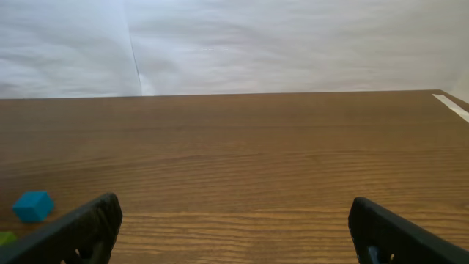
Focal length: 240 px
- lateral correction for the blue cube at (33, 206): Left.
- gripper advance to level with the blue cube at (33, 206): 5.4 in.
